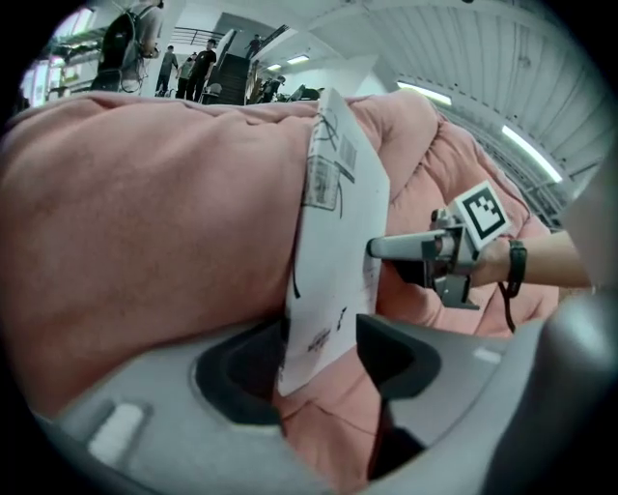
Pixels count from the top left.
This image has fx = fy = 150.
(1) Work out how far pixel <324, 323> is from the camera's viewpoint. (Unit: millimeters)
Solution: 121 mm.
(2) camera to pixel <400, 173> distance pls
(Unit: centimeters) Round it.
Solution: 21 cm.
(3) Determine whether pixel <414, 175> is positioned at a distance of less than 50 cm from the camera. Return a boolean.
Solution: True
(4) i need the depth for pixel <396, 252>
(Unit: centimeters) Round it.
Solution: 14 cm.
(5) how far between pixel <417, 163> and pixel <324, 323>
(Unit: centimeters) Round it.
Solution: 32 cm.
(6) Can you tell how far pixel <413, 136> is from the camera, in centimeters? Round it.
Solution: 19 cm.
